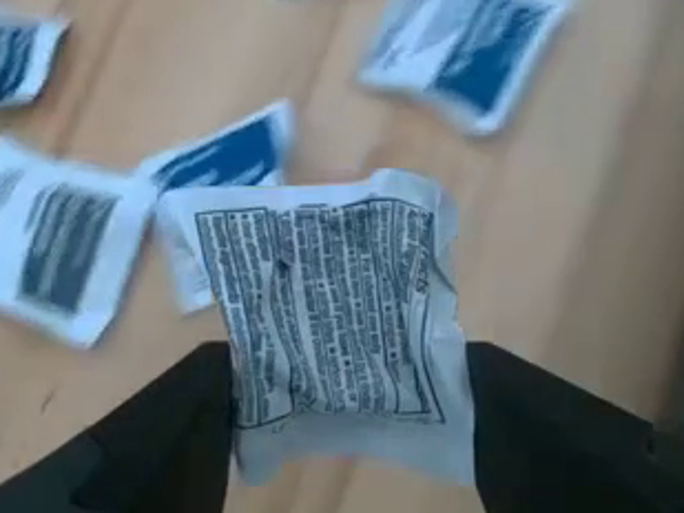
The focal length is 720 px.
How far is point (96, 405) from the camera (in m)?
0.20
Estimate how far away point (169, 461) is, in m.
0.07
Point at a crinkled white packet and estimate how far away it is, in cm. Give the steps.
Position in the image: (322, 255)
Edge pixels: (304, 187), (329, 453)
Apparent size = √((329 − 304)² + (453 − 187)²) = 267 px
Physical size ≈ 4.0 cm
Distance from the camera = focal length × physical size / apparent size = 720 × 4.0 / 267 = 10.8 cm
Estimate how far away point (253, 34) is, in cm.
22.0
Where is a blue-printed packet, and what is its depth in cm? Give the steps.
Position in the image: (470, 23)
Edge pixels: (390, 2), (533, 72)
Apparent size = √((533 − 390)² + (72 − 2)²) = 159 px
Physical size ≈ 4.7 cm
Distance from the camera = focal length × physical size / apparent size = 720 × 4.7 / 159 = 21.3 cm
